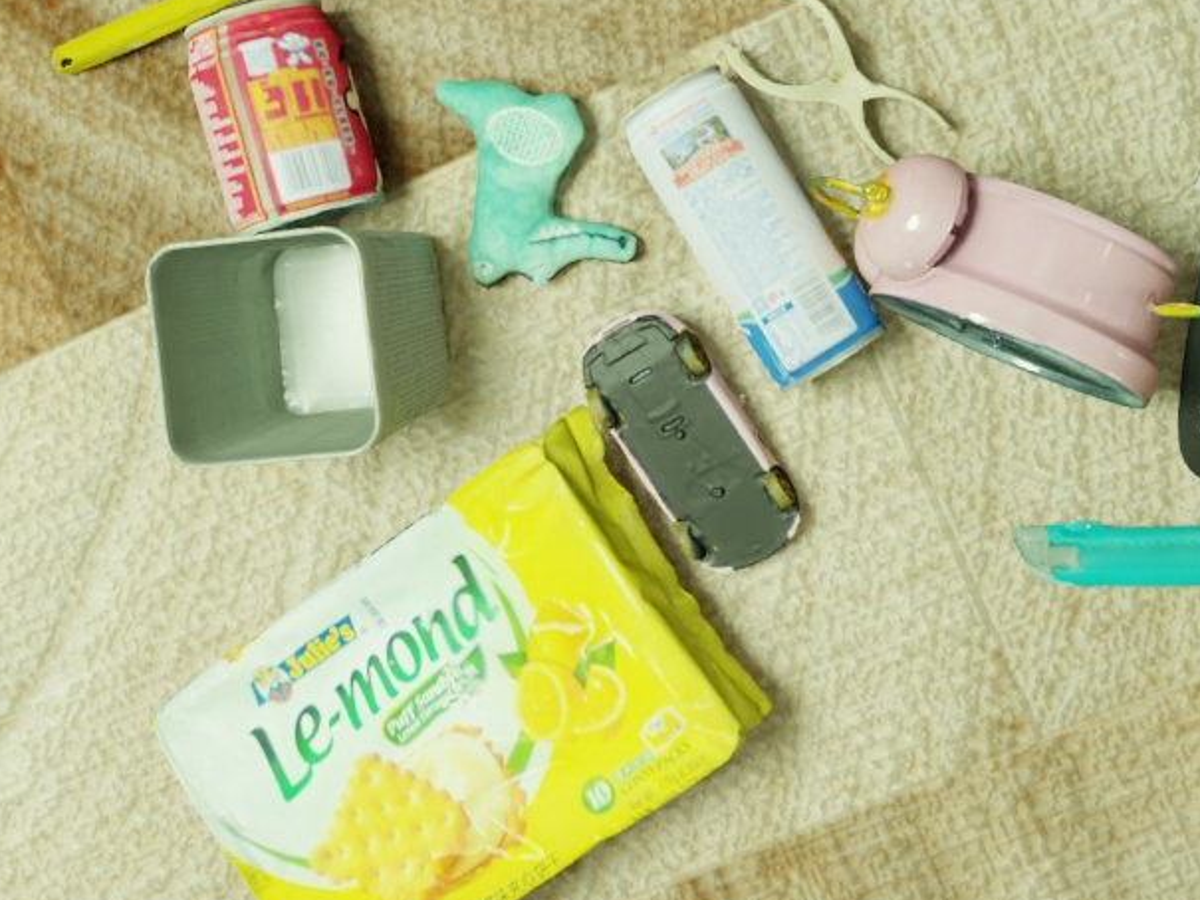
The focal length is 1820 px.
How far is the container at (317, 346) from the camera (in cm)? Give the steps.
Edges: (155, 352), (449, 352)
True size ≈ 12.3 cm
Apparent size = 449 − 155 = 294 px
Distance from the camera = focal length × true size / apparent size = 1820 × 12.3 / 294 = 76.1 cm
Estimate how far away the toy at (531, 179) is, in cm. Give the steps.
Edges: (501, 81), (540, 284)
True size ≈ 9.0 cm
Apparent size = √((540 − 501)² + (284 − 81)²) = 207 px
Distance from the camera = focal length × true size / apparent size = 1820 × 9.0 / 207 = 79.1 cm
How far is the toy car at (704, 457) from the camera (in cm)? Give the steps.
Edges: (610, 325), (762, 560)
True size ≈ 12.1 cm
Apparent size = √((762 − 610)² + (560 − 325)²) = 280 px
Distance from the camera = focal length × true size / apparent size = 1820 × 12.1 / 280 = 78.7 cm
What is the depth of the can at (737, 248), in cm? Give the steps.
Edges: (666, 89), (839, 364)
True size ≈ 13.7 cm
Apparent size = √((839 − 666)² + (364 − 89)²) = 325 px
Distance from the camera = focal length × true size / apparent size = 1820 × 13.7 / 325 = 76.7 cm
